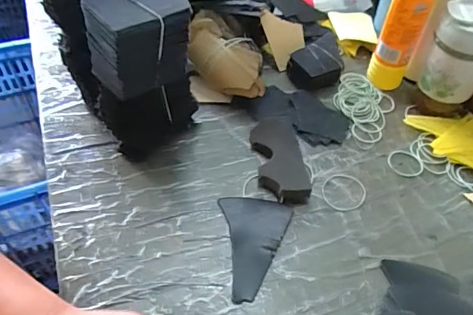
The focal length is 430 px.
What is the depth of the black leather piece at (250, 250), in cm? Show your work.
Opposite edges: (252, 197), (252, 302)
Actual size ≈ 11.4 cm
Size in pixels = 302 − 197 = 105 px
Distance from the camera = focal length × actual size / size in pixels = 430 × 11.4 / 105 = 46.7 cm
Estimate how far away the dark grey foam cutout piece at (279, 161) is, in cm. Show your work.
Opposite edges: (271, 116), (289, 204)
Actual size ≈ 11.3 cm
Size in pixels = √((289 − 271)² + (204 − 116)²) = 90 px
Distance from the camera = focal length × actual size / size in pixels = 430 × 11.3 / 90 = 54.0 cm
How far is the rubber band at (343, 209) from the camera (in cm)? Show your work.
Opposite edges: (320, 192), (367, 192)
Actual size ≈ 5.8 cm
Size in pixels = 367 − 320 = 47 px
Distance from the camera = focal length × actual size / size in pixels = 430 × 5.8 / 47 = 53.1 cm
